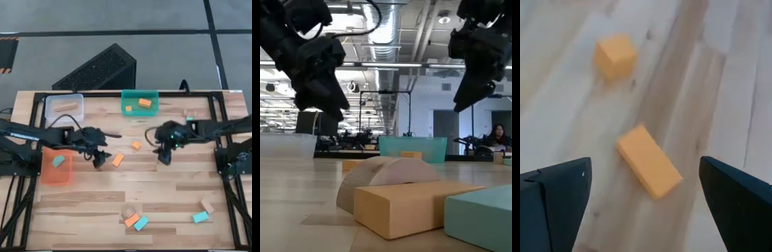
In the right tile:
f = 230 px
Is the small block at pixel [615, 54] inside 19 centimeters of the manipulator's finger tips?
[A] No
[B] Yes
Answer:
[B] Yes
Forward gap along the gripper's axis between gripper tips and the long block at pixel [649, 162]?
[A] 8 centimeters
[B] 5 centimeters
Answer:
[A] 8 centimeters
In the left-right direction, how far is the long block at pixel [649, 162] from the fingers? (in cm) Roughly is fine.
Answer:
1 centimeter to the right
